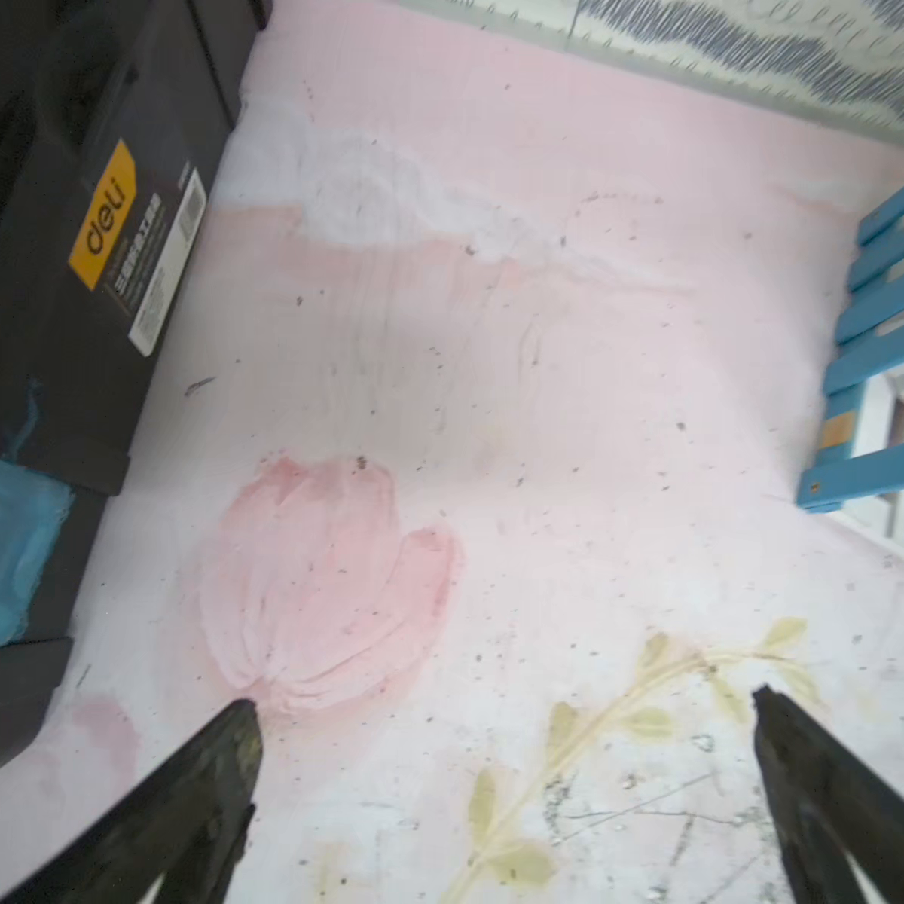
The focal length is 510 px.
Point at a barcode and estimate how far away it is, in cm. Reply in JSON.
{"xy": [190, 215], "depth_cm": 23.5}
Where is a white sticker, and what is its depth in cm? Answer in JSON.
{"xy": [154, 306], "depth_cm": 21.8}
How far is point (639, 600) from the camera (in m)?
0.253
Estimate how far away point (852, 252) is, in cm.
34.5
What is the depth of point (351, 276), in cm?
26.7
